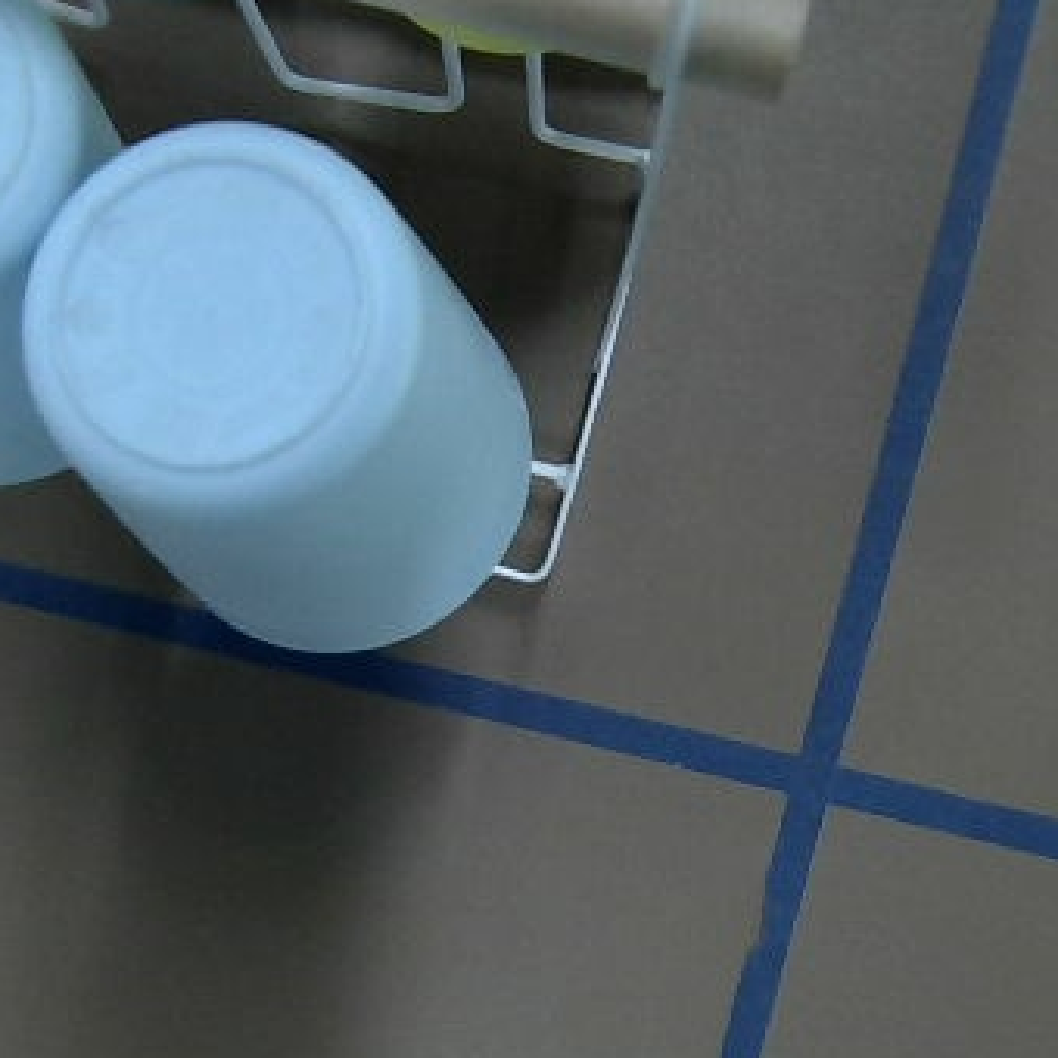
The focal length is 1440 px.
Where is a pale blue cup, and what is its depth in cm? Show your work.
Position in the image: (262, 371)
Edge pixels: (127, 525), (427, 254)
Size in pixels = √((427 − 127)² + (525 − 254)²) = 404 px
Real size ≈ 5.7 cm
Depth = focal length × real size ÷ size in pixels = 1440 × 5.7 ÷ 404 = 20.3 cm
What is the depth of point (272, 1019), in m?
0.363
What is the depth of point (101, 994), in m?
0.364
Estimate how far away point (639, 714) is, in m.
0.357
